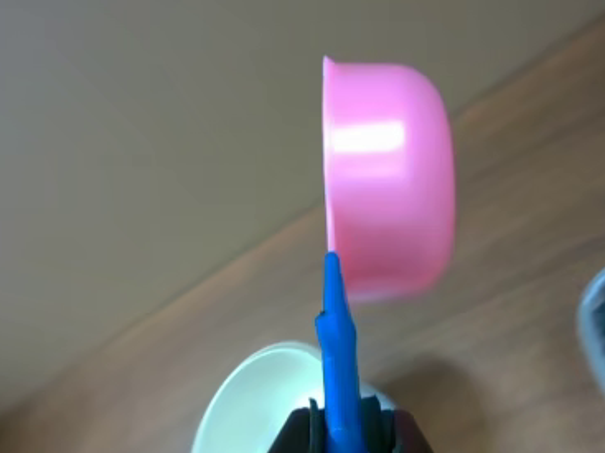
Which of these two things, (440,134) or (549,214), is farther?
(549,214)

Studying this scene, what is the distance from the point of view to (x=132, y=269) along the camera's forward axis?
754mm

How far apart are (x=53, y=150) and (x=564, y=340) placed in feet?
1.766

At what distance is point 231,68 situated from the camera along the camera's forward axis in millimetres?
540

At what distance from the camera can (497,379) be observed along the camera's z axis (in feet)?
1.362

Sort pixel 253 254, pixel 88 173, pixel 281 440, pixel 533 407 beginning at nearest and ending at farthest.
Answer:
pixel 281 440
pixel 533 407
pixel 88 173
pixel 253 254

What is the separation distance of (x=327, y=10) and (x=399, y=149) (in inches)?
16.30

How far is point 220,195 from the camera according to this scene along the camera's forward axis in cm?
66.4

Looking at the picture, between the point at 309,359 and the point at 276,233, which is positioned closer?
the point at 309,359

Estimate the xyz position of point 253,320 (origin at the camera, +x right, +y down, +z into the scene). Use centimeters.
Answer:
(-5.8, 11.5, 66.1)

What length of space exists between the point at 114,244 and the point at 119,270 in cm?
5.5

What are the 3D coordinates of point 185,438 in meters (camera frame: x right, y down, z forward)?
(-0.137, 0.253, 0.643)

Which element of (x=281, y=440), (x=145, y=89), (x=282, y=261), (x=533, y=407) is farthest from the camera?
(x=282, y=261)

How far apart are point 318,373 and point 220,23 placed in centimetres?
32.7

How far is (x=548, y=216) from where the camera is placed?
453 mm

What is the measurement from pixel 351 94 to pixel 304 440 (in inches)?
3.45

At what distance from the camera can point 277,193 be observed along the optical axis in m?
0.671

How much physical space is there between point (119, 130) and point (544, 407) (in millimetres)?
486

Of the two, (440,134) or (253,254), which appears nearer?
(440,134)

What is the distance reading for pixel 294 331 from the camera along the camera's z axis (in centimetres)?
60.1

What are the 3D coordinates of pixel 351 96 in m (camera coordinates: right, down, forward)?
(0.013, -0.033, 0.135)

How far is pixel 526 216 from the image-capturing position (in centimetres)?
46.7

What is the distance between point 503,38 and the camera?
1.745ft
